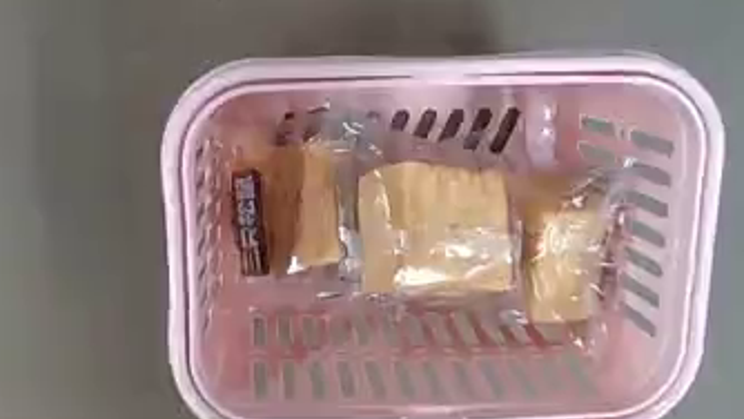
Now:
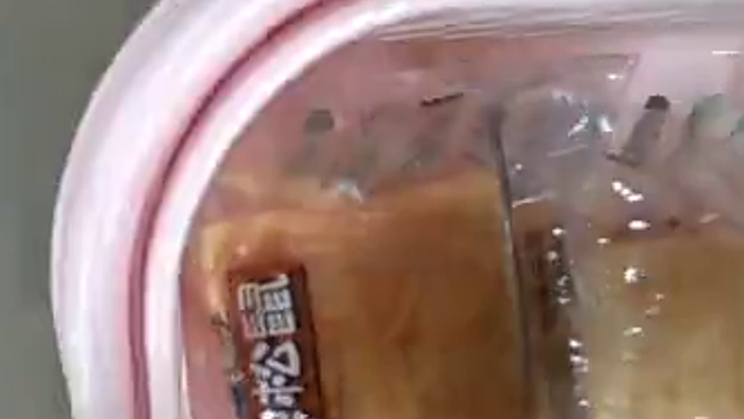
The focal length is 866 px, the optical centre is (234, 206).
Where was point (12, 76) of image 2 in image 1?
[18, 36]
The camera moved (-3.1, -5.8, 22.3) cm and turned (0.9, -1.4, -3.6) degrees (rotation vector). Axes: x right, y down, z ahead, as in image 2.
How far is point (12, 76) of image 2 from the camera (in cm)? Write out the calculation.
Match in image 1: (18, 36)
Lens distortion: small
With the camera's turn undone = (18, 36) rotated by (-0.9, 1.4, 3.6) degrees = (52, 39)
Parallax in x = 52 - 12 = 40 px
Pixels from centre = 52 - 234 = -182 px
Depth = (focal length * move right - pixels from centre * move ahead) / parallax = (866 * (-3.1) - (-182) * 22.3) / 40 = (-2684.6 - (-4058.6)) / 40 = 1374 / 40 = 34.4 cm
